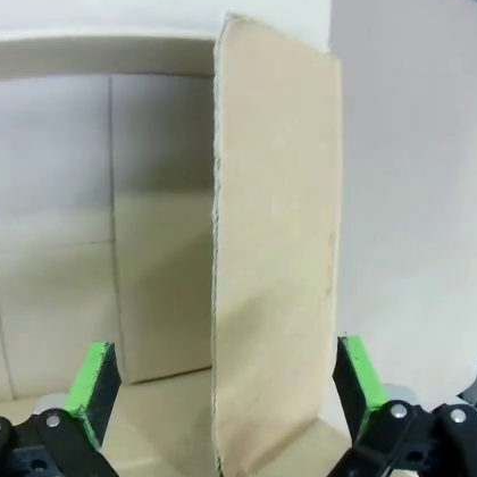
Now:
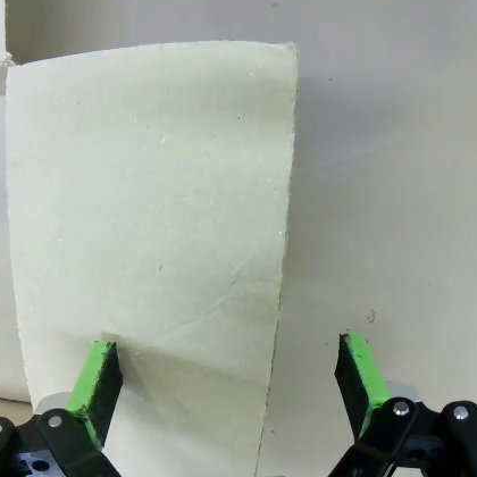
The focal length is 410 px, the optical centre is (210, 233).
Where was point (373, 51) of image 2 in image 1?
[412, 65]
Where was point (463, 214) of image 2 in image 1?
[457, 164]
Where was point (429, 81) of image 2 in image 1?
[437, 83]
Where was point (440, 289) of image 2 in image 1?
[450, 212]
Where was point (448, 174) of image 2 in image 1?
[448, 140]
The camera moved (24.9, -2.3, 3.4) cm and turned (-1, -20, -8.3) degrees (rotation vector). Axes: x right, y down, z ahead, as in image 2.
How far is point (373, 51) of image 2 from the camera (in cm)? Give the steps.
Match in image 1: (412, 65)
Lens distortion: too large to triangulate
Depth ≈ 24.3 cm
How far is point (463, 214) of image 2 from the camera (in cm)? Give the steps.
Match in image 1: (457, 164)
Lens distortion: too large to triangulate
Depth ≈ 26.8 cm
